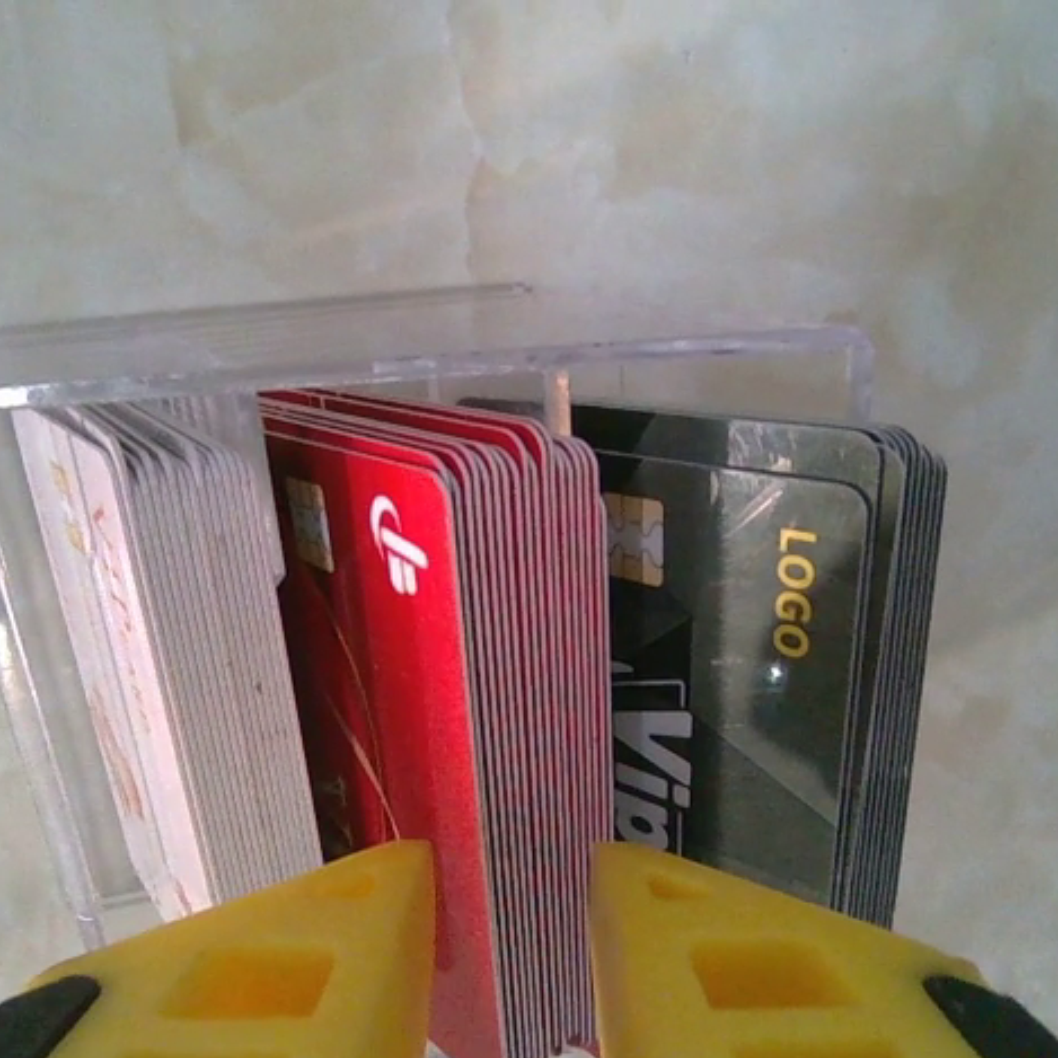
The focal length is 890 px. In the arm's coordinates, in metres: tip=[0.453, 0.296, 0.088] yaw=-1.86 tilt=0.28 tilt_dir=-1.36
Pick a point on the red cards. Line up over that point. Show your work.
Red cards: pixel (398, 680)
Spot straight below the gripper: (496, 836)
Error right in the picture ≈ -0.009 m
Error up in the picture ≈ 0.017 m
Picture right, in the arm's axes = (cos(yaw), sin(yaw)) = (cos(-1.86), sin(-1.86)) = (-0.285, -0.958)
Picture up, in the arm's axes = (-sin(yaw), cos(yaw)) = (0.958, -0.285)
Move = error right * picture right + error up * picture up = -0.009 * (-0.285, -0.958) + 0.017 * (0.958, -0.285) = (0.019, 0.004) m
Target = tip + move = (0.453, 0.296) + (0.019, 0.004) = (0.472, 0.300) m
Length of the move = sqrt(0.019^2 + 0.004^2) = 0.019 m
Already lined up (within 0.02 m)? 0.019 < 0.02, so yes
